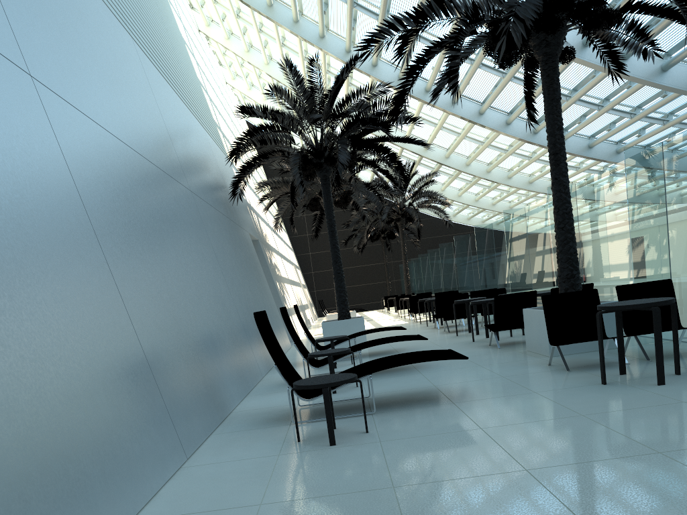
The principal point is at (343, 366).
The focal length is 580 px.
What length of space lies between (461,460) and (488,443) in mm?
415

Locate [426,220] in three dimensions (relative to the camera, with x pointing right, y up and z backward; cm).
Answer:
(539, 946, -3807)

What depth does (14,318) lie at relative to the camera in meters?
3.12

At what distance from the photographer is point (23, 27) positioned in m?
4.78

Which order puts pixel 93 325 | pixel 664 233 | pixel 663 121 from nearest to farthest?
pixel 93 325
pixel 664 233
pixel 663 121

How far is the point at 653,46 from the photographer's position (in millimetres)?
9371

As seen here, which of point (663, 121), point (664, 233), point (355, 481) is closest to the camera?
point (355, 481)

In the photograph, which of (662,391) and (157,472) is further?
(662,391)

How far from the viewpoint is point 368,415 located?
579 cm

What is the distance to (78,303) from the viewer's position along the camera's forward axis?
396cm

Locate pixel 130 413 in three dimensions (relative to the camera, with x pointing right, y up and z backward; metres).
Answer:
(-1.51, -0.33, -4.14)

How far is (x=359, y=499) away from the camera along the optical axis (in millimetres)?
3447

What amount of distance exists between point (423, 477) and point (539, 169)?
24081mm

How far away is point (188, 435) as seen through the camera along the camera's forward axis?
519 centimetres

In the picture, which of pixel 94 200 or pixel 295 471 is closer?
pixel 295 471

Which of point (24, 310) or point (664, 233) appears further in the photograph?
point (664, 233)

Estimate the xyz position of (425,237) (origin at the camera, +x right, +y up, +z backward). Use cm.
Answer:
(532, 840, -3820)

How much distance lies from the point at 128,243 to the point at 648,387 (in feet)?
16.4

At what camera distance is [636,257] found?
7869mm

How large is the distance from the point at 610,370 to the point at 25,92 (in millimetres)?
6093

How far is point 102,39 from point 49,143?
3.81 meters

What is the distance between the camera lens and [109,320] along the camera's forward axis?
14.3 feet

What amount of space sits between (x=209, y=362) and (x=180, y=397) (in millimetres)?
1501
